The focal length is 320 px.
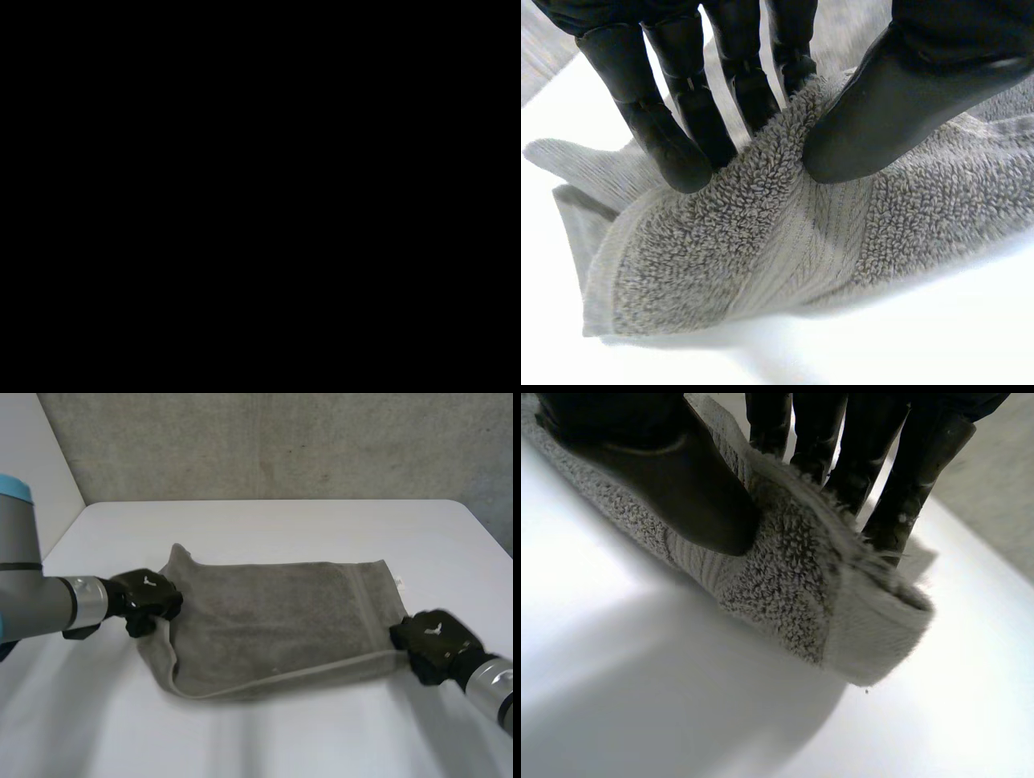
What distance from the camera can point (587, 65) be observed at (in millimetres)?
527

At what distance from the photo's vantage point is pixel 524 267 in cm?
31.0

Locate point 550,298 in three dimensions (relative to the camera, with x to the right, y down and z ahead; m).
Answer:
(-0.205, 0.092, 0.280)

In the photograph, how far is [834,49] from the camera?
10.79 inches

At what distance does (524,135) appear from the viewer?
18.12 inches

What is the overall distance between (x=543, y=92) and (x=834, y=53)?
511 millimetres

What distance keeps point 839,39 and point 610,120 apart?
30.4 cm

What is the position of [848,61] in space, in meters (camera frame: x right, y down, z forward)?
(0.059, -0.112, 0.262)

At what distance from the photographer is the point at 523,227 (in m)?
0.344

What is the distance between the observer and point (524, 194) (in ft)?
1.235

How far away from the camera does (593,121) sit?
41.9 cm

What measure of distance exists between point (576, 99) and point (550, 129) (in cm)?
6.1

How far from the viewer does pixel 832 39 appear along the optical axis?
0.281 meters

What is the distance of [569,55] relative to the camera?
560 mm

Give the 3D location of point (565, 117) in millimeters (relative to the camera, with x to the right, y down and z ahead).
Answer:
(-306, -111, 448)
